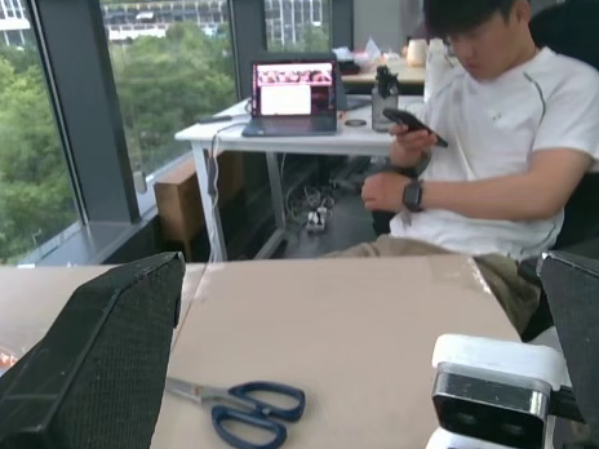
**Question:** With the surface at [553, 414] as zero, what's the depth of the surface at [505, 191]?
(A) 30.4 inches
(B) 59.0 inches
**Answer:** (A)

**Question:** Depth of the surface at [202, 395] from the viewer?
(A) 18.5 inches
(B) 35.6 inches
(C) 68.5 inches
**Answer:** (A)

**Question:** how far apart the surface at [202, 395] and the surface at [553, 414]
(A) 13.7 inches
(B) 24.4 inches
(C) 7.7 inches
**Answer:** (A)

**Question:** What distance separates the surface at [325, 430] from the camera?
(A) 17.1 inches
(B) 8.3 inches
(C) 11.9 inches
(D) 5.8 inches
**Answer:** (A)

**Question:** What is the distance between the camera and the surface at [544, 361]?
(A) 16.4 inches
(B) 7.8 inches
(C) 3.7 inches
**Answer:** (B)

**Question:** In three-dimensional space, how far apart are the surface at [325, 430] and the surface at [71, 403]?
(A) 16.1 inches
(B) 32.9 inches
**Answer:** (A)

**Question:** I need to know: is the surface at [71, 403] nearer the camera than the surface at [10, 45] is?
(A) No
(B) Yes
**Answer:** (B)

